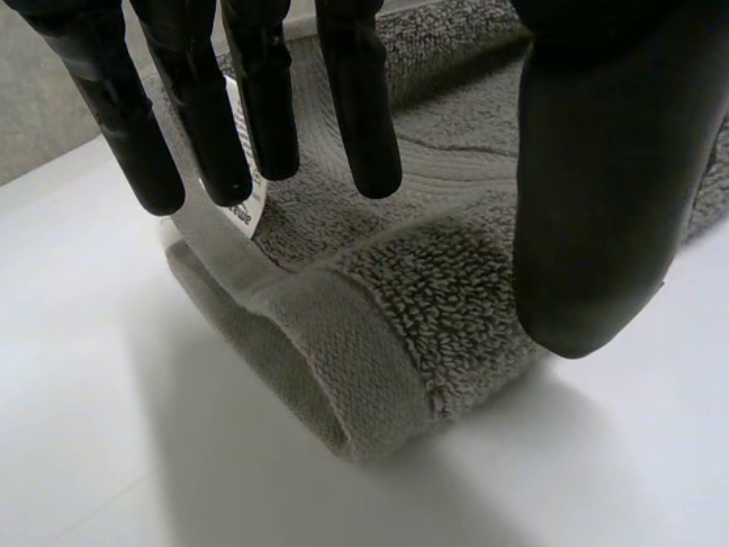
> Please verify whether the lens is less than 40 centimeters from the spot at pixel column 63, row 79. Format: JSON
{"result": false}
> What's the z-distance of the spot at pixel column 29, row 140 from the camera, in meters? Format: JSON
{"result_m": 0.546}
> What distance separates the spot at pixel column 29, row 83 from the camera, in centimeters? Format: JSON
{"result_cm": 52.8}
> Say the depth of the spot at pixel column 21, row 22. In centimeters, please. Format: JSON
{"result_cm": 50.7}
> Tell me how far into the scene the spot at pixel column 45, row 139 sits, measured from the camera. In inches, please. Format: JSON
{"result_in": 21.8}
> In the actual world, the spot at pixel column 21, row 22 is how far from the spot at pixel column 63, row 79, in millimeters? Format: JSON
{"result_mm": 60}
